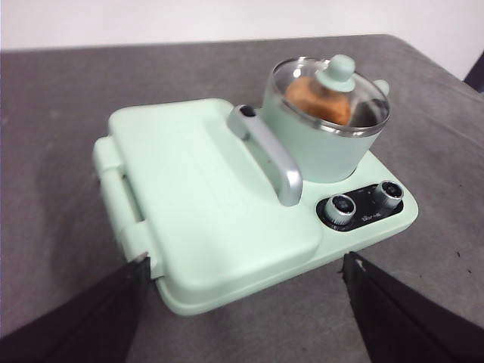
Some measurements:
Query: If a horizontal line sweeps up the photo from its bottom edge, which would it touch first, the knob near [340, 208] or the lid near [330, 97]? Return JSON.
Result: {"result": "the knob"}
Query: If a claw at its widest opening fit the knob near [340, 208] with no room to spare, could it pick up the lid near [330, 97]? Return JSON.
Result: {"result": "no"}
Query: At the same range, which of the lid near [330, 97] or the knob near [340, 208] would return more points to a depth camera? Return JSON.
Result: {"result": "the lid"}
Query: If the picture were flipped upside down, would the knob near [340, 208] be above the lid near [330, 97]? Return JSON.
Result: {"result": "yes"}
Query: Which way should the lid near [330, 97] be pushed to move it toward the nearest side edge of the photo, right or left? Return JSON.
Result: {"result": "right"}
